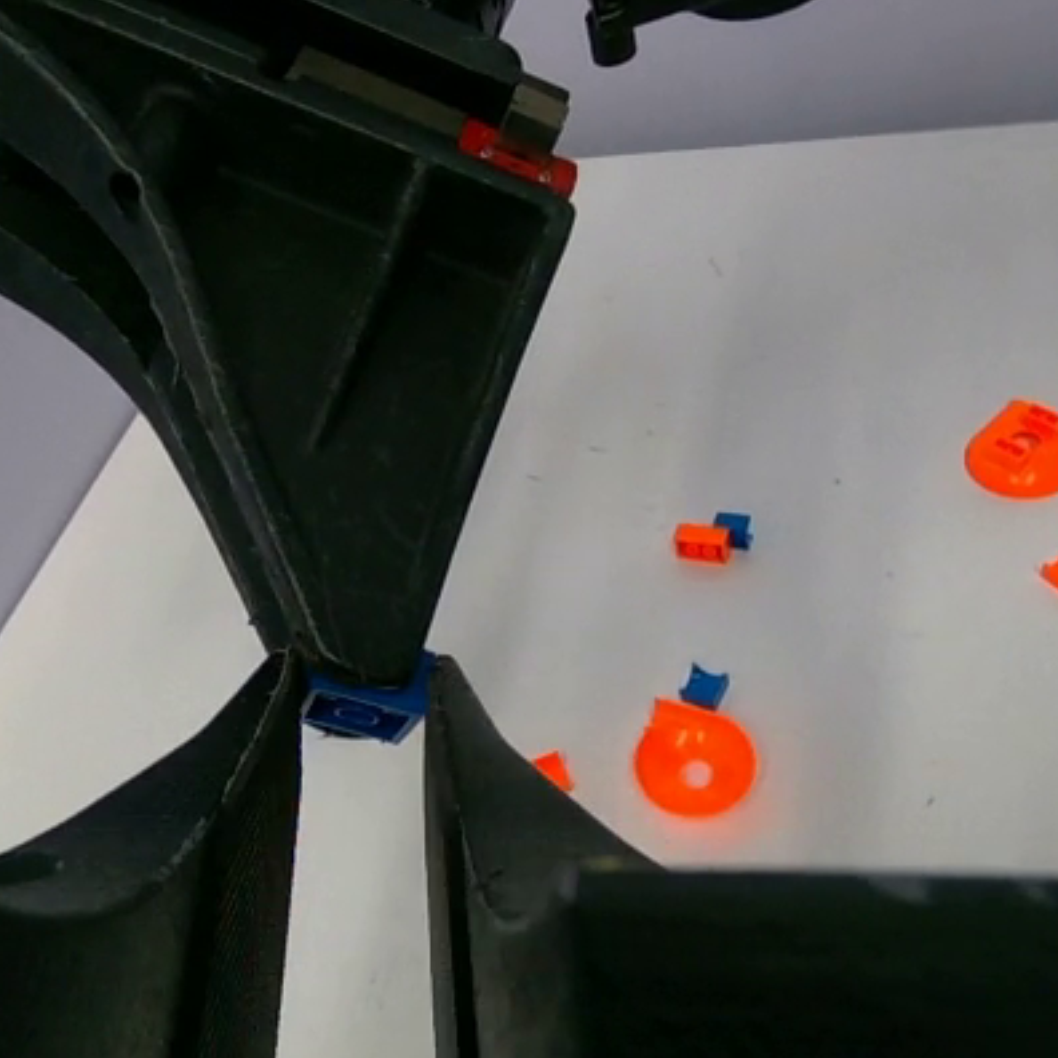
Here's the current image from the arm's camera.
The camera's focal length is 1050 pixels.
Q1. Rotate the picture 270 degrees clockwise. Does the blue lego at pixel (335,706) end up above or below the orange disc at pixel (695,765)?
A1. below

Q2. If you crop this photo a little at a time from the top edge, which of the tiny blue brick at pixel (738,524) or the orange disc gets cut off first?
A2. the tiny blue brick

Q3. In a y-up frame laid over the photo, is the y component of the offset vector from the orange disc toward the tiny blue brick at pixel (738,524) positive or negative?
A3. positive

Q4. Moving from the blue lego at pixel (335,706) to the orange disc, does the horizontal pixel coordinate increase?
A4. yes

Q5. Suppose the robot wants the tiny blue brick at pixel (738,524) dead centre in its view. Should it rotate the camera right or left?
A5. right

